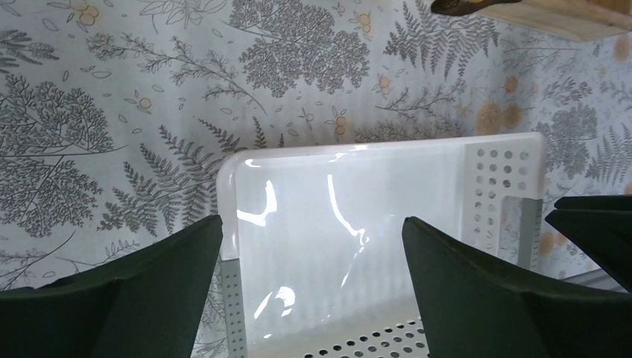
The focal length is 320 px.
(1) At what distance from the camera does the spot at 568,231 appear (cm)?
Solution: around 26.5 cm
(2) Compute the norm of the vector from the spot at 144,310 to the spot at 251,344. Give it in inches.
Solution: around 9.5 in
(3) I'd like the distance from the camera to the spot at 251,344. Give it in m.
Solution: around 0.294 m
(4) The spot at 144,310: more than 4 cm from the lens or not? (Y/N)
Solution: Y
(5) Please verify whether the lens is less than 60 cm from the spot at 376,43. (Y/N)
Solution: Y
